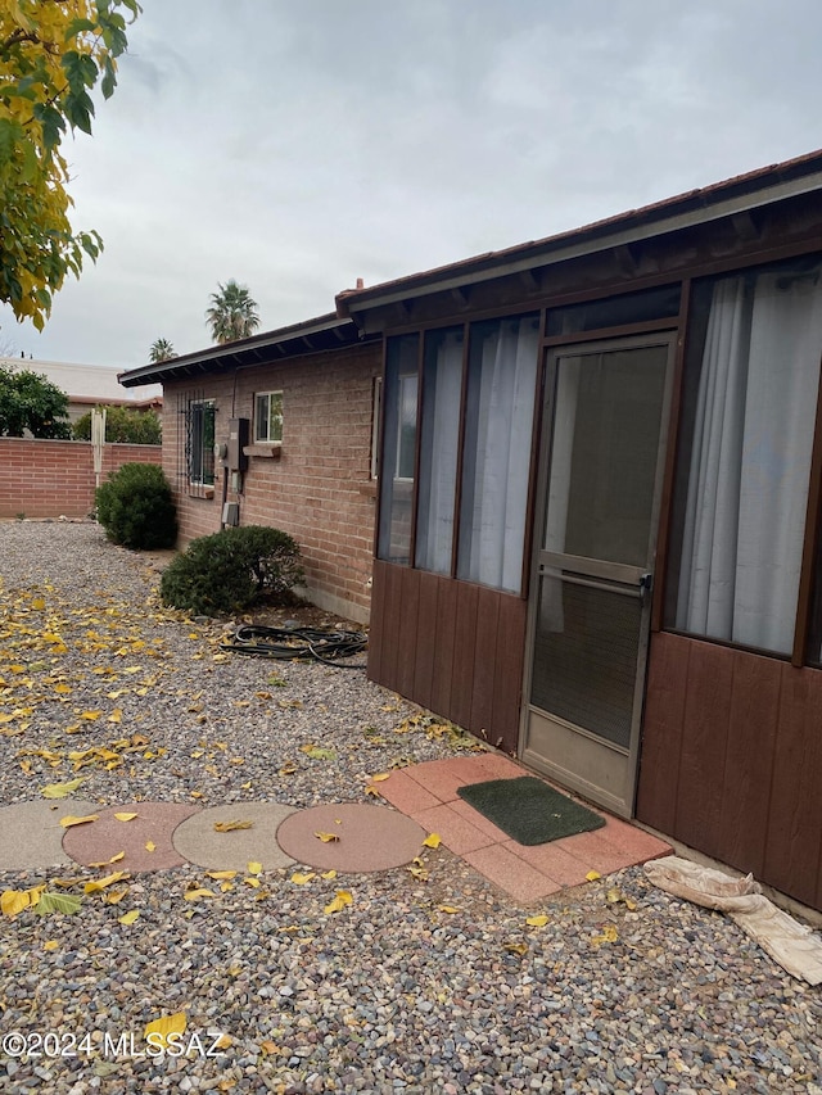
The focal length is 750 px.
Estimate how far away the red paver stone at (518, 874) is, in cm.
298.2
